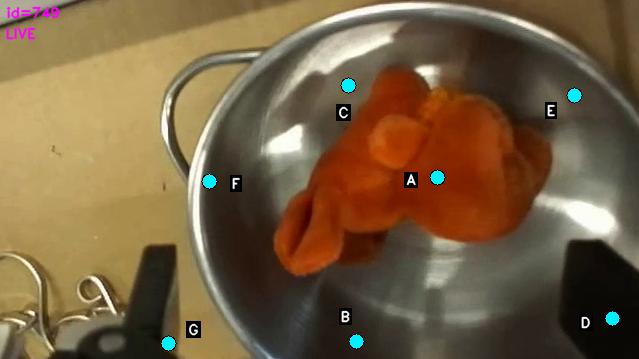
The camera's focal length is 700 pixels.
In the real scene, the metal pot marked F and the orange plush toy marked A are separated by 2.6 inches, point to point.
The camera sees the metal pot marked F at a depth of 8.1 inches.
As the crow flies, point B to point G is 4.0 inches.
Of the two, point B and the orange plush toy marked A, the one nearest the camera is the orange plush toy marked A.
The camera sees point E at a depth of 7.4 inches.
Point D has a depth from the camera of 5.9 inches.
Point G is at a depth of 4.9 inches.
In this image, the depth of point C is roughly 8.1 inches.
